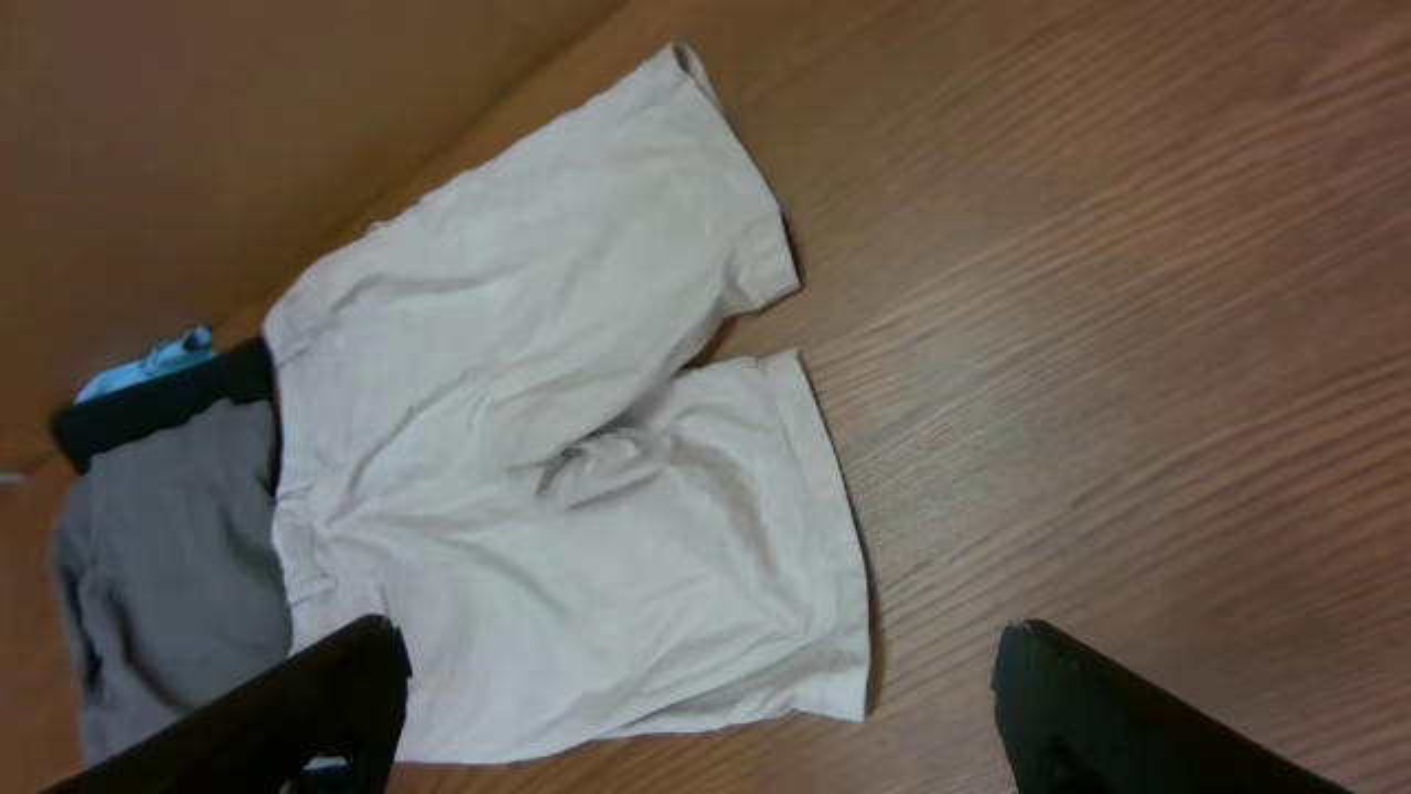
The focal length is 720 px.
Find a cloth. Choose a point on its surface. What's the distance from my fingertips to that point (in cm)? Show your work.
Where the fingertips would meet: pixel (697, 656), depth: about 9.5 cm
Cloth: pixel (576, 508), depth: about 57.4 cm
Ahead = object depth - fingertip depth = 57.4 - 9.5 = 47.9 cm
Right of the fingertips: about -9.8 cm
Down from the fingertips: about 5.7 cm
Total distance = sqrt(ahead^2 + right^2 + down^2) = sqrt(47.9^2 + (-9.8)^2 + 5.7^2) = 49.2 cm
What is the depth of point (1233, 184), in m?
0.424
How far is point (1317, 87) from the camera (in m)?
0.415
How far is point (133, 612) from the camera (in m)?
0.707
